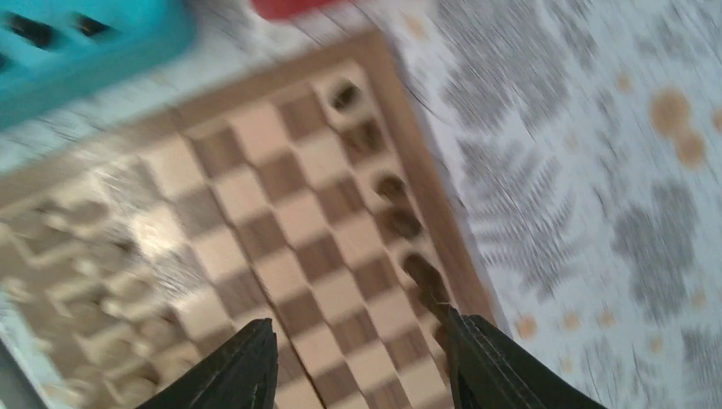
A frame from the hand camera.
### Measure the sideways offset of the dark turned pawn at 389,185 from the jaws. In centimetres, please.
1.2 to the right

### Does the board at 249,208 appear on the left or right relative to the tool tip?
left

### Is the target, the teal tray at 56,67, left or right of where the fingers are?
left

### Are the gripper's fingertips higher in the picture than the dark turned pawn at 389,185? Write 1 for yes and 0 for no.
0

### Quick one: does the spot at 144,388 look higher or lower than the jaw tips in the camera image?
lower

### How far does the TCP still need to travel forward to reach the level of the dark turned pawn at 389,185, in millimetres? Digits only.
167

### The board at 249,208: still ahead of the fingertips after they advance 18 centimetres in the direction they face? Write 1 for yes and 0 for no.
0

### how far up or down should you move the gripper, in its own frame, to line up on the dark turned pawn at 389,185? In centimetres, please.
2.4 down

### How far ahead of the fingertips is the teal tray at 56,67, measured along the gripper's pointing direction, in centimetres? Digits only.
15.2

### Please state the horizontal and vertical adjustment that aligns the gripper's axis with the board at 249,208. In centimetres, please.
8.1 to the left; 3.3 down

